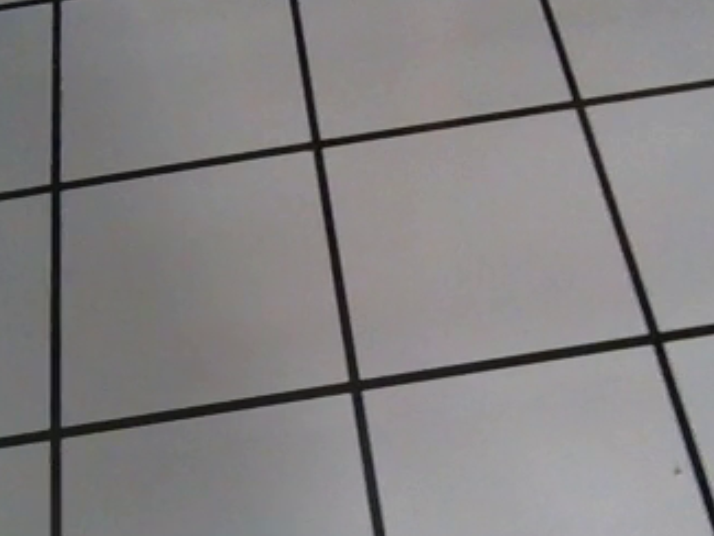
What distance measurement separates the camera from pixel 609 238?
307 millimetres

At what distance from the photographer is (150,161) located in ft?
1.101

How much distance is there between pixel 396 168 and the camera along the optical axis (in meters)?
0.327

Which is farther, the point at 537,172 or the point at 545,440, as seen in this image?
the point at 537,172

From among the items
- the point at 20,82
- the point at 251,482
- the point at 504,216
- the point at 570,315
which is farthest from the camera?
the point at 20,82

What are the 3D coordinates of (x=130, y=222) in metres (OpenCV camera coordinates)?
(-0.083, -0.016, 0.321)

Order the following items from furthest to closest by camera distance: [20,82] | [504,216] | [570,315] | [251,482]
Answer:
[20,82]
[504,216]
[570,315]
[251,482]

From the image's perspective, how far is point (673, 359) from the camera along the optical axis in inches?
11.09

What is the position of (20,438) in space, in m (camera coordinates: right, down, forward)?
(-0.111, 0.056, 0.280)

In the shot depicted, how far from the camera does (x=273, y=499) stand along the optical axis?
26.4 cm

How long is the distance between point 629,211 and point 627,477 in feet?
0.323

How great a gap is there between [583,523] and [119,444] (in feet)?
0.487

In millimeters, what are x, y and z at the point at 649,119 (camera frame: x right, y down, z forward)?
(109, -55, 333)

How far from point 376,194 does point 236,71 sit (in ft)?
0.272

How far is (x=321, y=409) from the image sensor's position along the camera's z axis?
10.99 inches

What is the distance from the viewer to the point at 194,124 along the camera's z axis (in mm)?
344

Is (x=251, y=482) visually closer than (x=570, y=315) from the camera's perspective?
Yes

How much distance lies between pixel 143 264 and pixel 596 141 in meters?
0.172

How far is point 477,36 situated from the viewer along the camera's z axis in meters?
0.358

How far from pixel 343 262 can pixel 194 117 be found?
9.0 centimetres

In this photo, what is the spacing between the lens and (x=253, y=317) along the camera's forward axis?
0.298 metres

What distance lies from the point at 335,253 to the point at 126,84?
11.8cm

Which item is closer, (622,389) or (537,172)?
(622,389)
